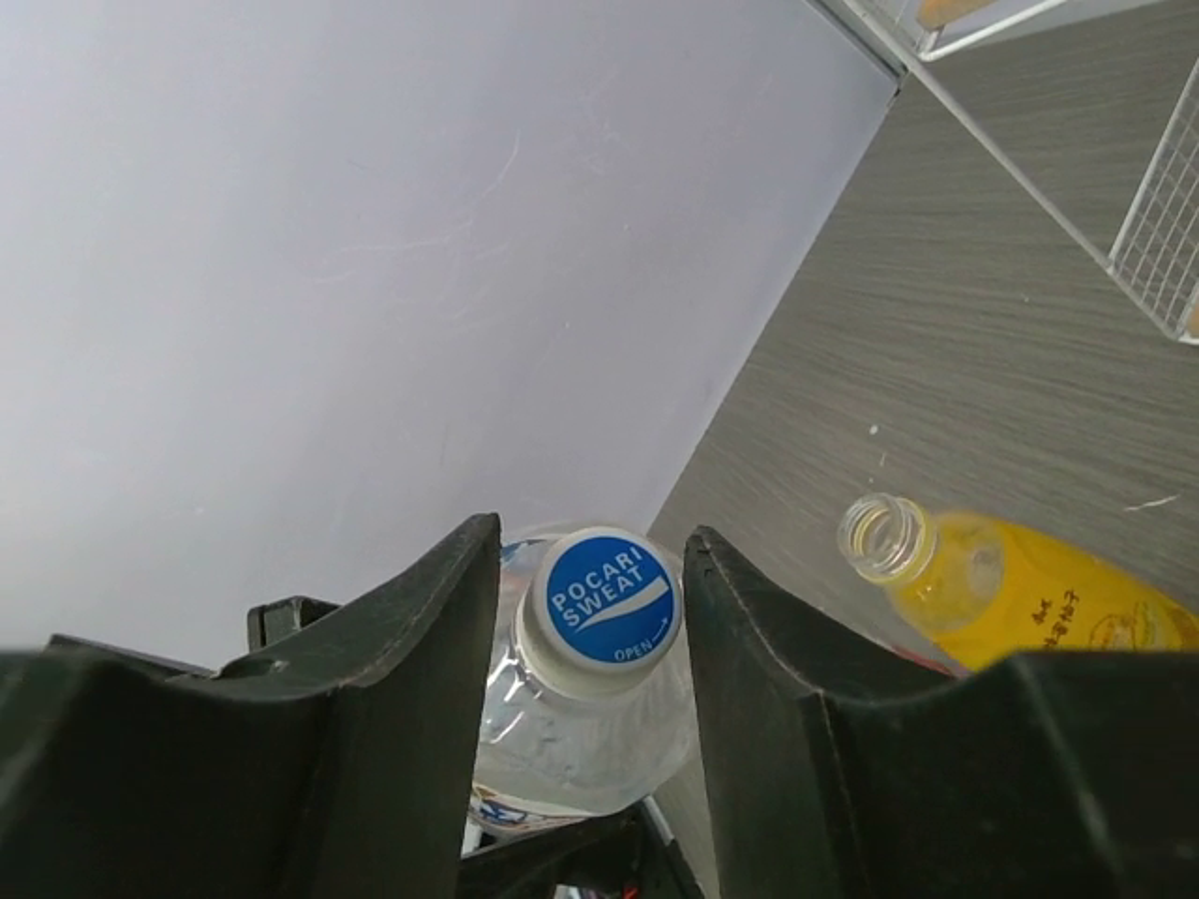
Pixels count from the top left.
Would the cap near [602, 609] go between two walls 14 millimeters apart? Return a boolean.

False

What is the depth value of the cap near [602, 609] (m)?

Approximately 0.136 meters.

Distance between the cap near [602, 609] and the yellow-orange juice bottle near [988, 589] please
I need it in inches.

It comes to 6.8 inches.

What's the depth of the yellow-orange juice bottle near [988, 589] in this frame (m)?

It's roughly 0.246 meters from the lens.

